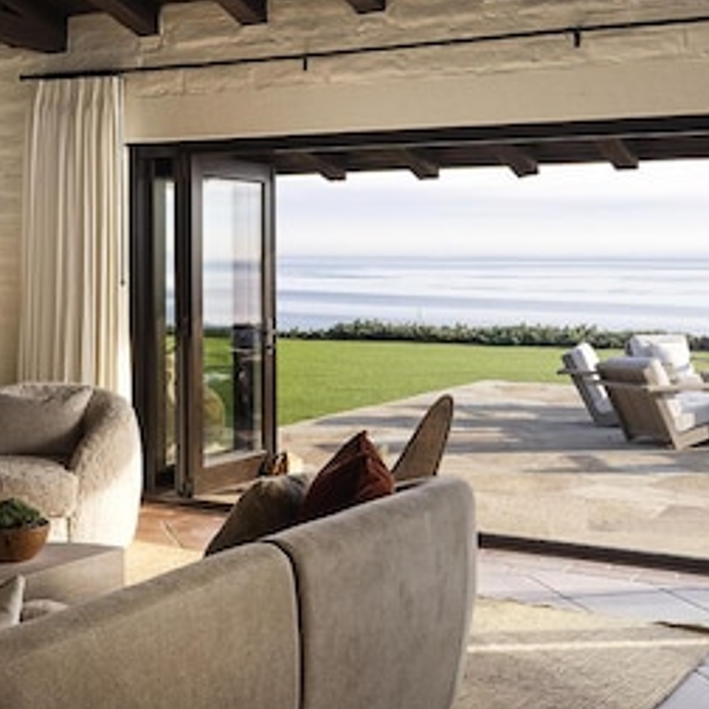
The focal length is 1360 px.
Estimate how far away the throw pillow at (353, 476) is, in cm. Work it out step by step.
Edge pixels: (299, 516), (395, 483)
Actual size ≈ 25.3 cm
Size in pixels = √((395 − 299)² + (516 − 483)²) = 102 px
Depth = focal length × actual size / size in pixels = 1360 × 25.3 / 102 = 337.3 cm
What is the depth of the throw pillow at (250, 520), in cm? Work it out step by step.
Edge pixels: (204, 553), (305, 479)
Actual size ≈ 31.9 cm
Size in pixels = √((305 − 204)² + (553 − 479)²) = 125 px
Depth = focal length × actual size / size in pixels = 1360 × 31.9 / 125 = 347.1 cm
